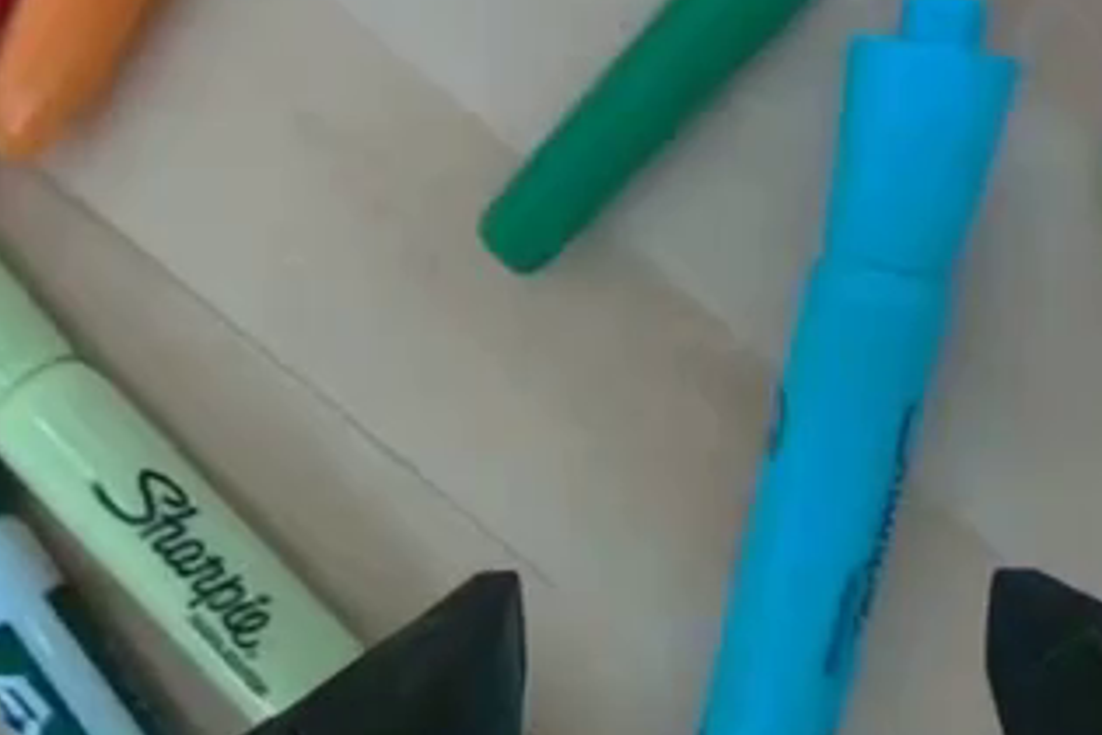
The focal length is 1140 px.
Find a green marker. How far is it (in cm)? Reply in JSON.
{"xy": [715, 61], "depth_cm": 12.8}
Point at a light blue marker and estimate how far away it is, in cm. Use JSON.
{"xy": [837, 477], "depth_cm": 13.0}
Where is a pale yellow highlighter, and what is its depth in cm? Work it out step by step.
Position in the image: (99, 460)
Opposite edges: (42, 509), (141, 414)
Size in pixels = √((141 - 42)² + (509 - 414)²) = 137 px
Real size ≈ 1.8 cm
Depth = focal length · real size / size in pixels = 1140 · 1.8 / 137 = 15.0 cm
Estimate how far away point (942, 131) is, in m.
0.117
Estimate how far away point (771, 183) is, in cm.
13.7
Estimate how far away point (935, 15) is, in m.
0.117
